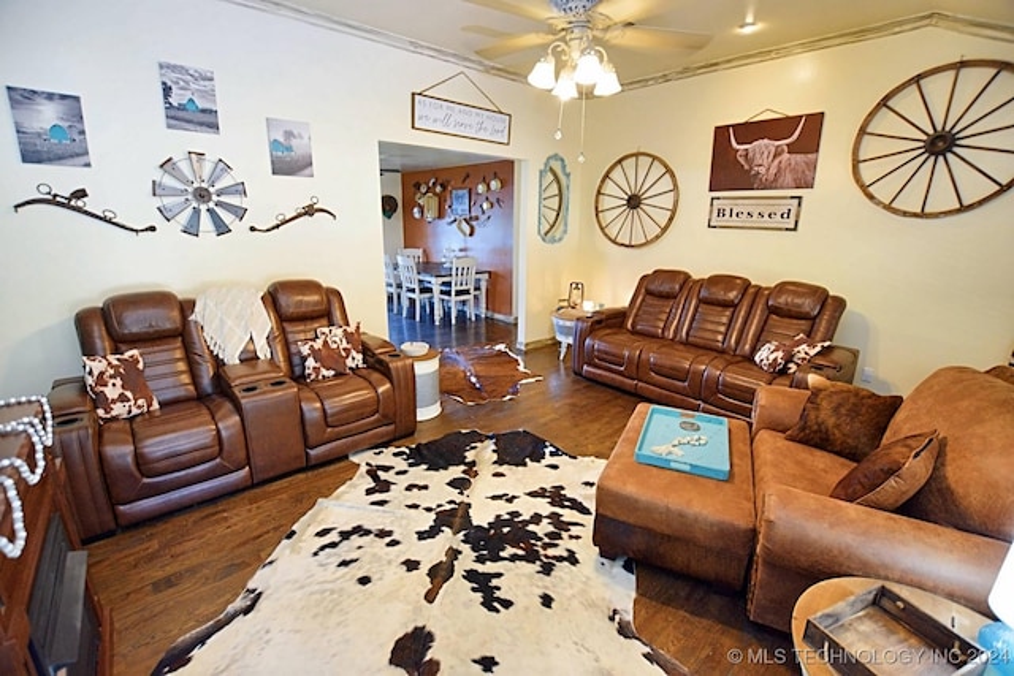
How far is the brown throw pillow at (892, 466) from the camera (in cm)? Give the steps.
Edges: (845, 501), (937, 431)
True size ~ 38.9 cm
Apparent size = sqrt((937 - 845)**2 + (501 - 431)**2) = 116 px
Focal length ~ 470 px
Distance = focal length * true size / apparent size = 470 * 38.9 / 116 = 157.6 cm
